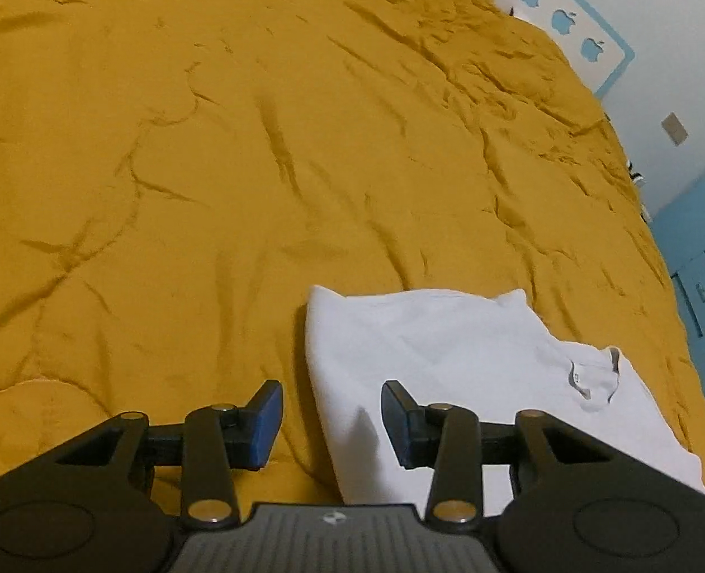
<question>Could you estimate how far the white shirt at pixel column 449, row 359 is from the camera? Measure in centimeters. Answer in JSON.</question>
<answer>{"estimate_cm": 24.6}</answer>
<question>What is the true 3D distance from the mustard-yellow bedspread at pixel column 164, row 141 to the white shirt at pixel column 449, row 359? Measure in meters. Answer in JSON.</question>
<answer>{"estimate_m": 0.221}</answer>
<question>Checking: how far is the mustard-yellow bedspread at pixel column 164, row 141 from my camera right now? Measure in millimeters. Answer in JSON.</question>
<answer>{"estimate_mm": 226}</answer>
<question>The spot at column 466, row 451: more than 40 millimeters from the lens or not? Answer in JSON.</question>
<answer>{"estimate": true}</answer>
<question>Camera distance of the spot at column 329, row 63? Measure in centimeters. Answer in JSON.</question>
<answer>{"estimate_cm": 43.2}</answer>
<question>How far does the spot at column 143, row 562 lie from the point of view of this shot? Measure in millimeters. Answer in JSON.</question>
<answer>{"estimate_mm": 43}</answer>
